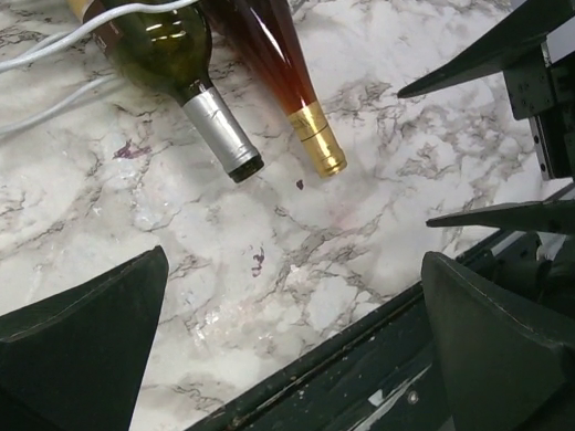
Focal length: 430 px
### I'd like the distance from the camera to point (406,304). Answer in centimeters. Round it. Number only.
44

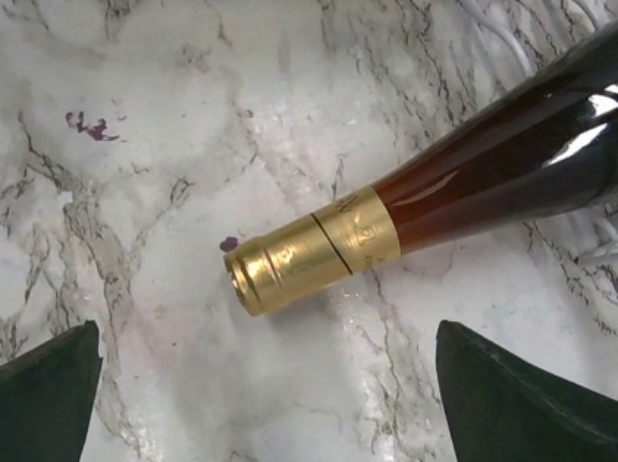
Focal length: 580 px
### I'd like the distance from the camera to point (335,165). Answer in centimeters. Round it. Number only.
26

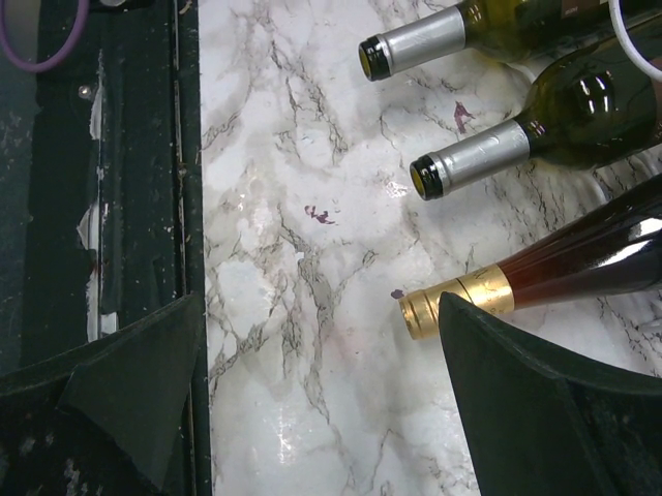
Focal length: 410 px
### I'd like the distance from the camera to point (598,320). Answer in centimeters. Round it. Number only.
27

